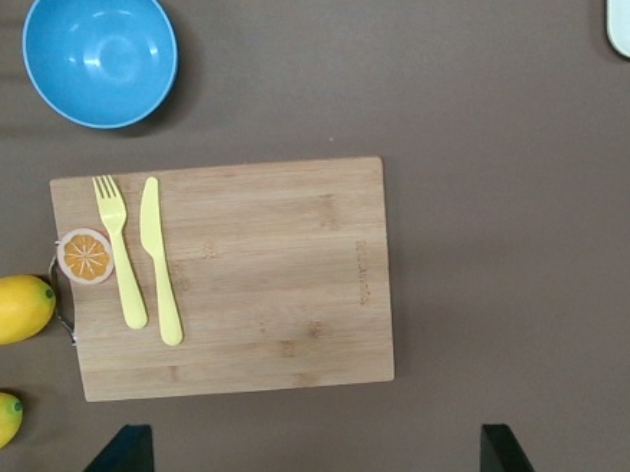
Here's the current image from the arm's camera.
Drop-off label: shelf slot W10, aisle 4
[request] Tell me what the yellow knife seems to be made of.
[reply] The yellow knife seems to be made of plastic.
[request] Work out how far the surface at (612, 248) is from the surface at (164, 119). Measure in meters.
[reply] Approximately 0.481 m
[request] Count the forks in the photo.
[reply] There is one fork.
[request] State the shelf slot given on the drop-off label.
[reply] The shelf slot is W10.
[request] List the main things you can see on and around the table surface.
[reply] Blue bowl, wooden board, fork, knife, orange slice, two lemons
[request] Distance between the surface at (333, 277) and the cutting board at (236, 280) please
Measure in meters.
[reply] Approximately 0.099 m
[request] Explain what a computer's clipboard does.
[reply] It temporarily holds copied or cut content so that it can be pasted elsewhere.
